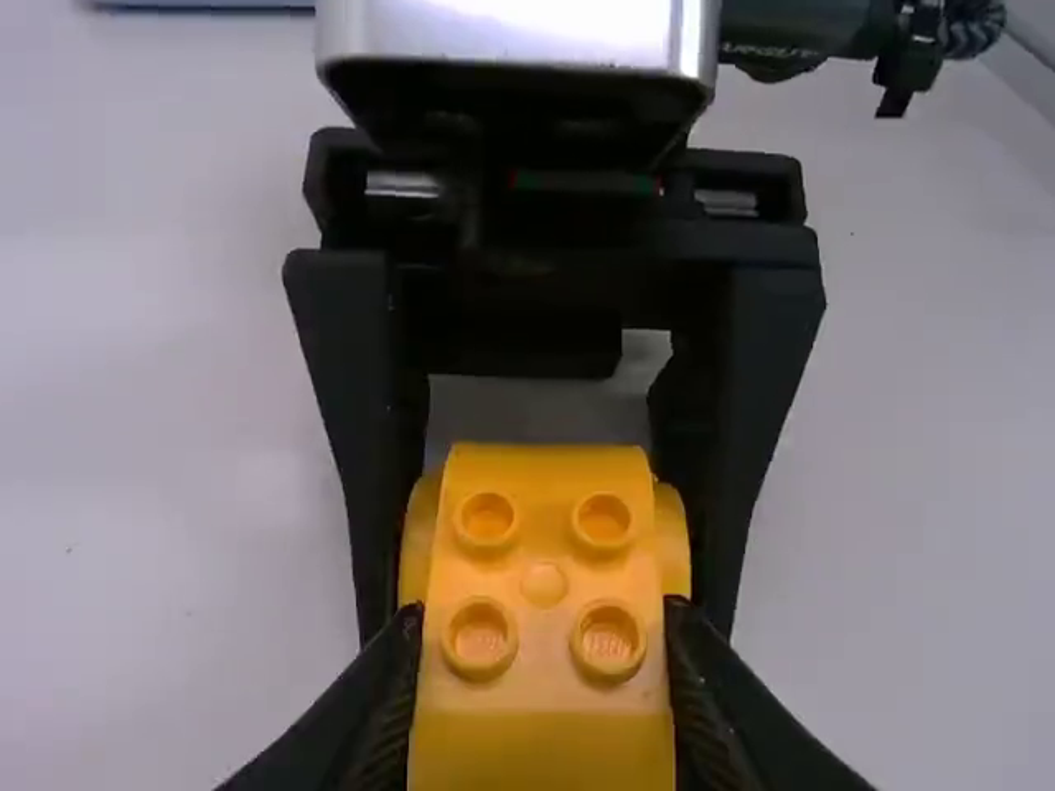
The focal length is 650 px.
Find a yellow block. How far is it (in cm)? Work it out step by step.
Position in the image: (544, 552)
Edges: (426, 617), (661, 617)
Apparent span = 661 - 426 = 235 px
Real span: about 3.1 cm
Distance from the camera = focal length * real span / apparent span = 650 * 3.1 / 235 = 8.6 cm
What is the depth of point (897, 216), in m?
0.249
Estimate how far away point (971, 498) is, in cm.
16.8
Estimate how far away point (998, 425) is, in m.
0.185
